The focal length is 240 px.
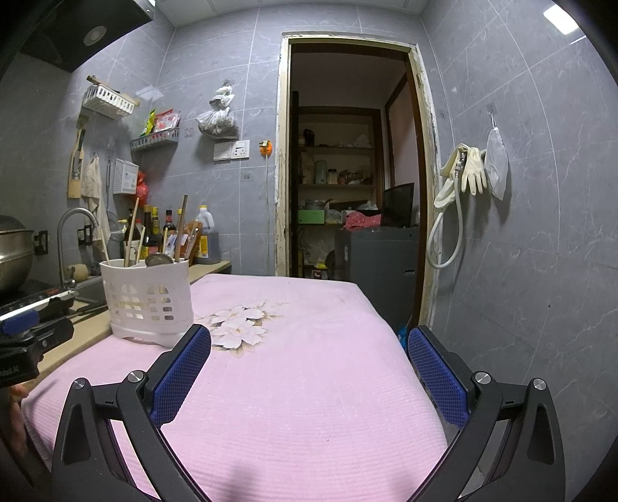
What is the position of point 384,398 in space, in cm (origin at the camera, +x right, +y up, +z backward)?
(8.3, -14.9, -21.0)

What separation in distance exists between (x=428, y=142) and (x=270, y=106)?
776mm

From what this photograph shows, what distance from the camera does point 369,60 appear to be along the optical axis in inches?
53.38

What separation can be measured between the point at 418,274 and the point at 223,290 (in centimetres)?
96.3

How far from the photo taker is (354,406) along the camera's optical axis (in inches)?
8.00

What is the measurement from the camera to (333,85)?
6.132ft

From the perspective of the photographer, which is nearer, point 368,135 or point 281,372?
point 281,372

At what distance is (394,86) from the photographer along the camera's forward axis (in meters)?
1.569

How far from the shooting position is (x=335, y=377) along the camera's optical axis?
0.839ft

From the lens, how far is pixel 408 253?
4.519ft

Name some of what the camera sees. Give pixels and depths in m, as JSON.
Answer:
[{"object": "white slotted utensil holder", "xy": [149, 299], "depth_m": 0.290}, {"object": "hose", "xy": [457, 200], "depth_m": 0.813}, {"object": "doorway", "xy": [347, 186], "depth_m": 2.193}, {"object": "pink cloth", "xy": [293, 370], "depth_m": 0.269}]

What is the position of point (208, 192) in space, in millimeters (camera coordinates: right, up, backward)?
(-446, 298, -991)

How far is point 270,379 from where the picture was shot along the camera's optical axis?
251mm

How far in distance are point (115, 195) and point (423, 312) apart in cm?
159.7

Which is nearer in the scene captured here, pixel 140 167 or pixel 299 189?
pixel 140 167

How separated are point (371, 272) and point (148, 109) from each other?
1.630 metres

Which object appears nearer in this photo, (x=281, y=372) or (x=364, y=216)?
(x=281, y=372)

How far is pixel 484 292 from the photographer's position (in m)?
0.741
